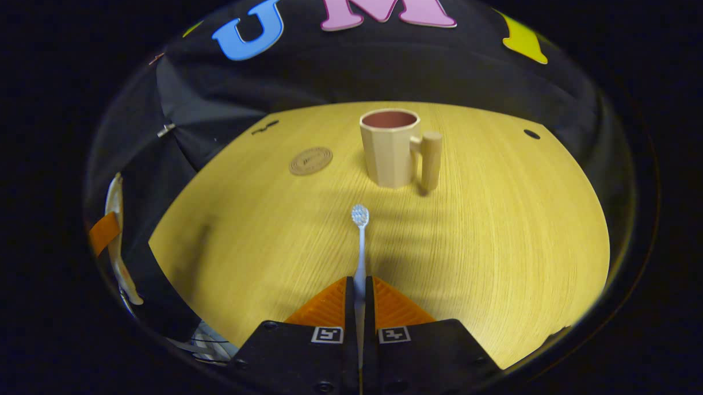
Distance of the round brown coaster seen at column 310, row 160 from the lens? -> 0.350 m
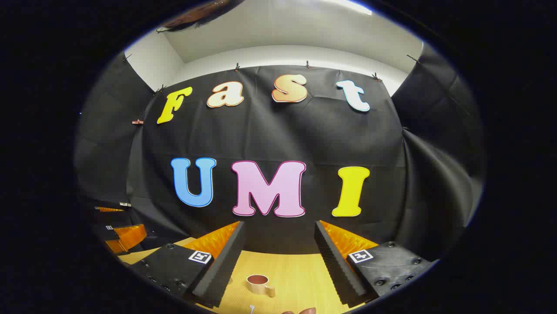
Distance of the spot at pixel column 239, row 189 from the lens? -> 0.623 m
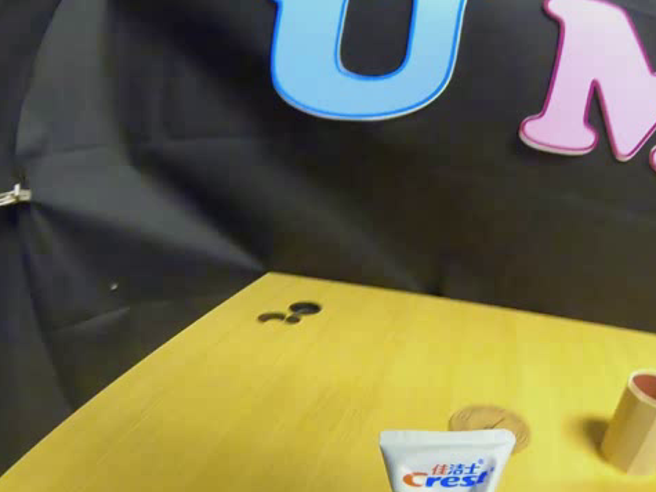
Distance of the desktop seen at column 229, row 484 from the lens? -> 0.353 m
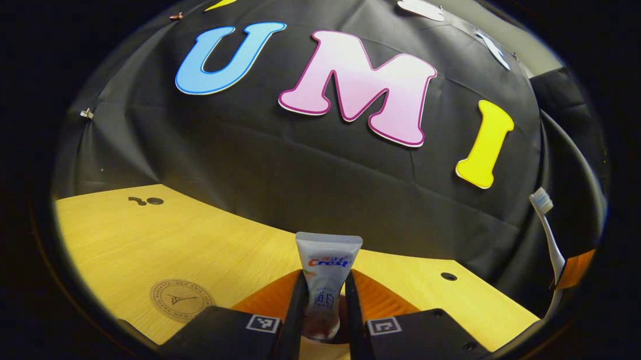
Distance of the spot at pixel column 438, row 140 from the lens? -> 0.402 m
